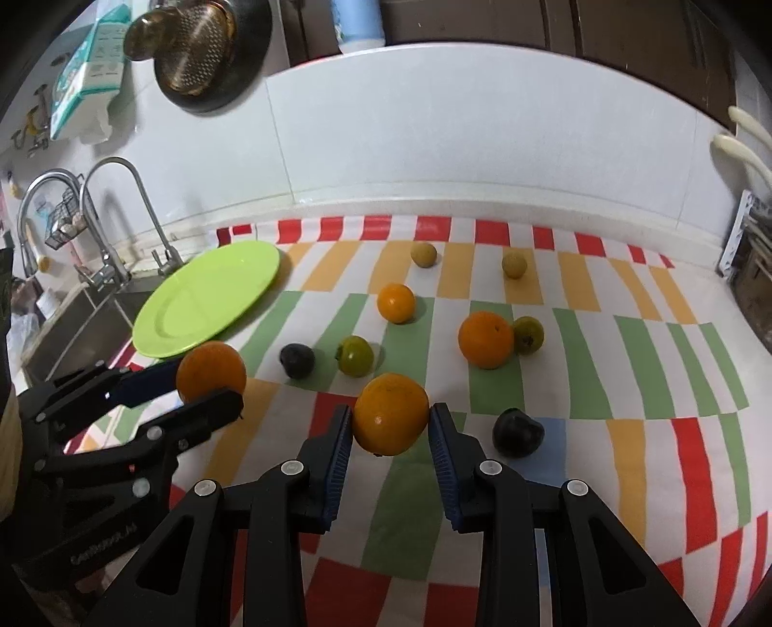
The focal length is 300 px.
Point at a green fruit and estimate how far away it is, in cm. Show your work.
Pixel: (355, 356)
Opposite edges: (347, 375), (363, 338)
Size in the image = sqrt((363 - 347)^2 + (375 - 338)^2) = 40 px
Actual size: about 2.8 cm
Depth = focal length * actual size / size in the image = 300 * 2.8 / 40 = 21.0 cm
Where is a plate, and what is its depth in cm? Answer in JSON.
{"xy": [218, 286], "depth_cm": 33.3}
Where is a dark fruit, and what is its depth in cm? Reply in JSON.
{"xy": [518, 434], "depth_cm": 14.6}
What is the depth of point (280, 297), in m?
0.301
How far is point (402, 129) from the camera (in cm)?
29.9
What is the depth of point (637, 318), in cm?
22.1
